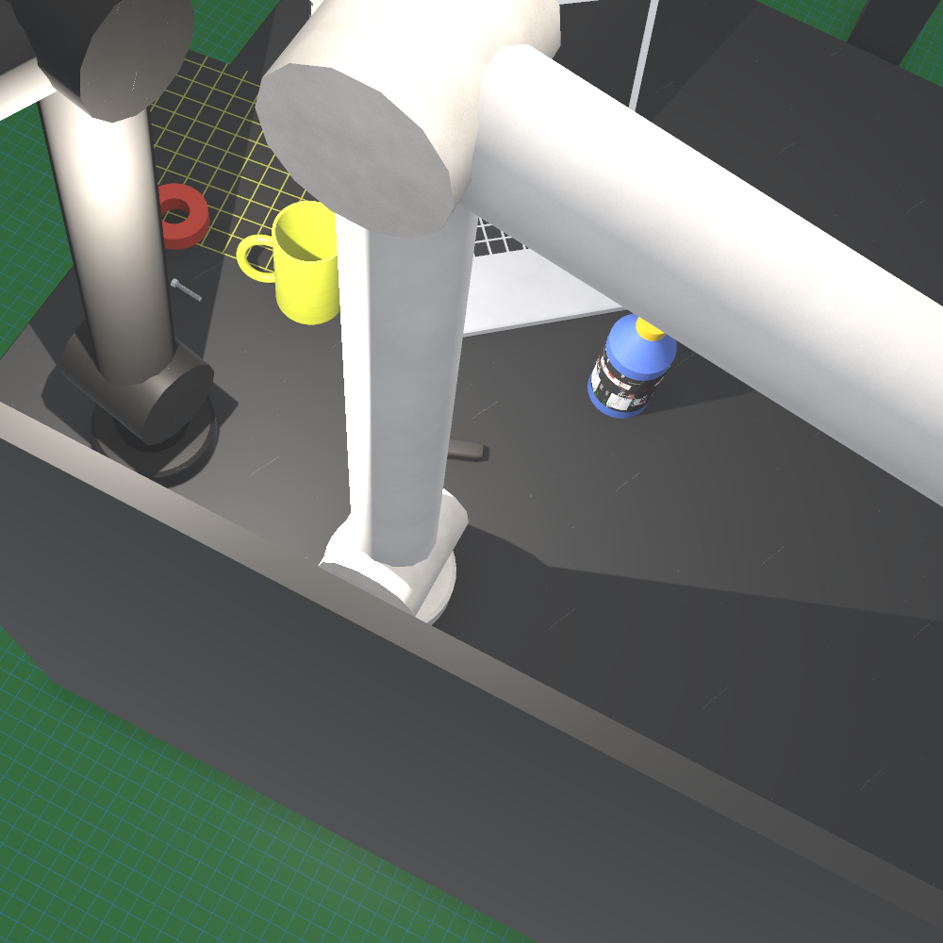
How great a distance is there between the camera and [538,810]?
91.1cm

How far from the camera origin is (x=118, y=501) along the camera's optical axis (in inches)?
27.94

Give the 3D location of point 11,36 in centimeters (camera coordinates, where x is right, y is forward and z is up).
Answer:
(-24.8, 63.7, 23.5)

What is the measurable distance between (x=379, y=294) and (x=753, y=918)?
569 mm

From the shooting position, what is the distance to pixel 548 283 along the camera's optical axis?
125.5cm

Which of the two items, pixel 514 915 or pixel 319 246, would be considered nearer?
pixel 319 246

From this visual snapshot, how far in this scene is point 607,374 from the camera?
115.9 cm

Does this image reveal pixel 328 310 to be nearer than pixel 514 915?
Yes

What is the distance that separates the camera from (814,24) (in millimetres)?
2520

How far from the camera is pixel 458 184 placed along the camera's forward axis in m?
0.479

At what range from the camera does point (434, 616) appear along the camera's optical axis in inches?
42.49

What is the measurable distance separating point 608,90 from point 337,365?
1.390ft

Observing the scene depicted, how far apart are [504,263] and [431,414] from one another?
557mm

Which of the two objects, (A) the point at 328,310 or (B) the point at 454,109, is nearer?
(B) the point at 454,109

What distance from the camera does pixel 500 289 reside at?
124.5cm

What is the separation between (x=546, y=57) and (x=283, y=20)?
0.973 metres

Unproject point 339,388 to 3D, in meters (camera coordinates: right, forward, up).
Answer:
(-0.134, 1.192, 0.084)

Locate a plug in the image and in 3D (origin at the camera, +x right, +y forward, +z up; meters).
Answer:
(465, 450), at (-0.006, 1.166, 0.021)
